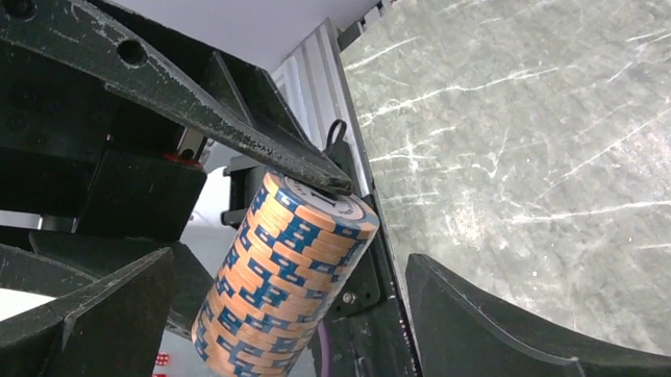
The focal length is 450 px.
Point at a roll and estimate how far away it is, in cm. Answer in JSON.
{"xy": [283, 288], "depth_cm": 13.6}
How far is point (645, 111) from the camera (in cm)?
32.5
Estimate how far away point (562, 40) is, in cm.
38.2
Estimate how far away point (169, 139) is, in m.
0.205
